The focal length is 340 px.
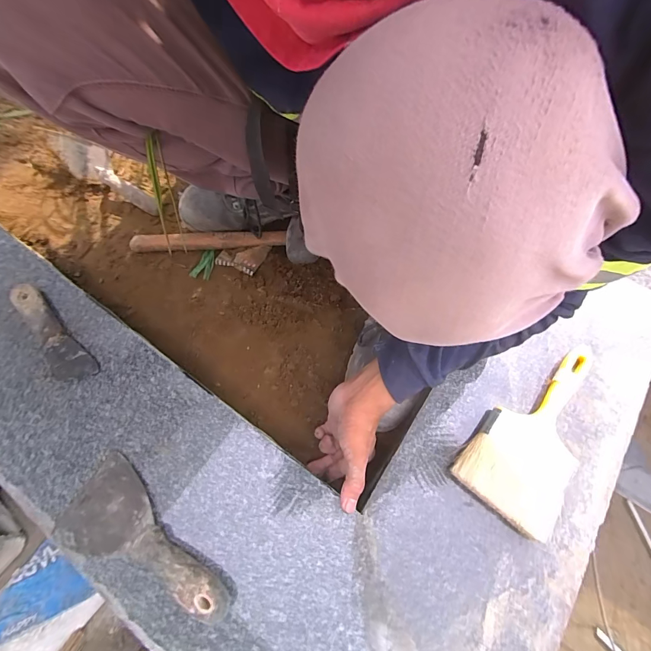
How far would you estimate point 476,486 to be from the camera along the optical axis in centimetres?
35.5

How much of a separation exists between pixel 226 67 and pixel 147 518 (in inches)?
17.30

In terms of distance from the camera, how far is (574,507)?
0.370m

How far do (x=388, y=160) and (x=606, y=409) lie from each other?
0.468 meters

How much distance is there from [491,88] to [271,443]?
383mm

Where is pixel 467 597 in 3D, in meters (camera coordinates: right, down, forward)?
(0.140, 0.268, 0.339)

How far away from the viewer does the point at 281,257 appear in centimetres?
59.7

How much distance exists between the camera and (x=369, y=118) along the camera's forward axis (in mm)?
98

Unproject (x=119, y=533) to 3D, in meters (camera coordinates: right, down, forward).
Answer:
(-0.214, 0.217, 0.358)

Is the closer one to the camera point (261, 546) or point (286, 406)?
point (261, 546)

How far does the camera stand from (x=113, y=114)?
0.274m

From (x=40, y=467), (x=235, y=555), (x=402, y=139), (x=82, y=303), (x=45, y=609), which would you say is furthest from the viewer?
(x=45, y=609)

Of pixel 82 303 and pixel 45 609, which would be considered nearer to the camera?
pixel 82 303

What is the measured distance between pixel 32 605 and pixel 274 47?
1.774 metres

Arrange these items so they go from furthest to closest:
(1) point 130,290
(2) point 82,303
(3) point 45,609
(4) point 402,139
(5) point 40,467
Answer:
1. (3) point 45,609
2. (1) point 130,290
3. (2) point 82,303
4. (5) point 40,467
5. (4) point 402,139

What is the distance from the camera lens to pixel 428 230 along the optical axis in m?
0.105

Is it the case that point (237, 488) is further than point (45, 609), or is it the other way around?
point (45, 609)

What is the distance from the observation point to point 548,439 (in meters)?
0.380

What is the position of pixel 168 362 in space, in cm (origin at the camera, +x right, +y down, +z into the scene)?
(-20.1, 4.7, 44.1)

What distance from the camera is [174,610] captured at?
0.339 m

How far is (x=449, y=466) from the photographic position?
0.386 m

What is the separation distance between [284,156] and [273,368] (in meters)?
0.295

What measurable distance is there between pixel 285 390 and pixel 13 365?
351 millimetres
